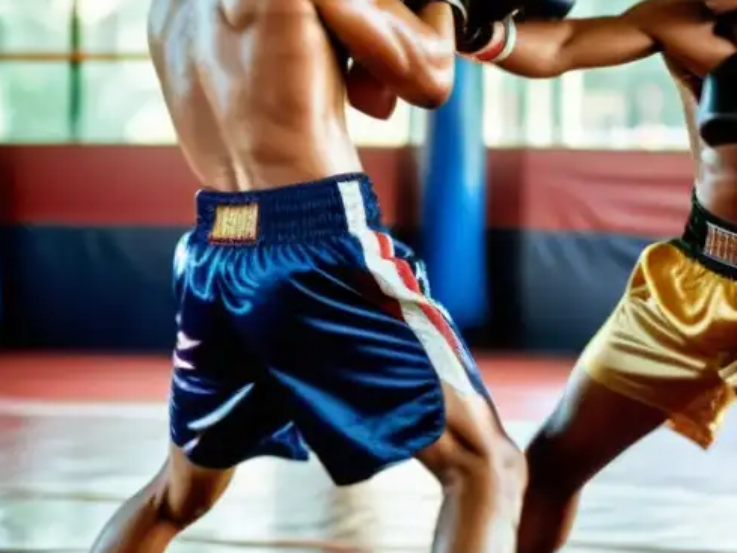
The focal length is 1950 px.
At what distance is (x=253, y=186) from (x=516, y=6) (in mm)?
754

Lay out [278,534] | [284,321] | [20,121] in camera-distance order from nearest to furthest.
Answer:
[284,321]
[278,534]
[20,121]

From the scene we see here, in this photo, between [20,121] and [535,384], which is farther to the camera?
[20,121]

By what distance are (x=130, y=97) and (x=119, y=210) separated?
621 centimetres

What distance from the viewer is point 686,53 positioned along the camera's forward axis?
10.3 feet

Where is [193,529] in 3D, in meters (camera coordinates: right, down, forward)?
(-0.41, 0.60, 4.67)

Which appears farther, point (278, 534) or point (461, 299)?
point (461, 299)

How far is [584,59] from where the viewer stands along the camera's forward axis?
10.8 feet

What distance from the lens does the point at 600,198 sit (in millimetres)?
8243

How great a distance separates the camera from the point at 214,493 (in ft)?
9.68

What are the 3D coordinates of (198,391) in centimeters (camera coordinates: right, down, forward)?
(-25, 17, 289)

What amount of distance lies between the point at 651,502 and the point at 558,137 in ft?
17.3

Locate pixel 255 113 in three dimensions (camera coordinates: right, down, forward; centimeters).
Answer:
(-16, -23, 280)

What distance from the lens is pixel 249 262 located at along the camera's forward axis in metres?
2.81

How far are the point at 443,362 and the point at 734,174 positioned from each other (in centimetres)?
65

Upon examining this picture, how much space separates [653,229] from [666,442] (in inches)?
83.2

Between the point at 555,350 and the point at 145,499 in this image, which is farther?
the point at 555,350

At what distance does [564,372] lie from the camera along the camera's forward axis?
7843 millimetres

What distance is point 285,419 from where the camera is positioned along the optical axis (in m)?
2.88

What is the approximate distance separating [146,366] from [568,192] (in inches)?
76.0

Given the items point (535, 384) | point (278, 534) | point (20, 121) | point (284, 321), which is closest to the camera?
point (284, 321)

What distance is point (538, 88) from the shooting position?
1048 cm

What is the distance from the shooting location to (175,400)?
2.95 meters
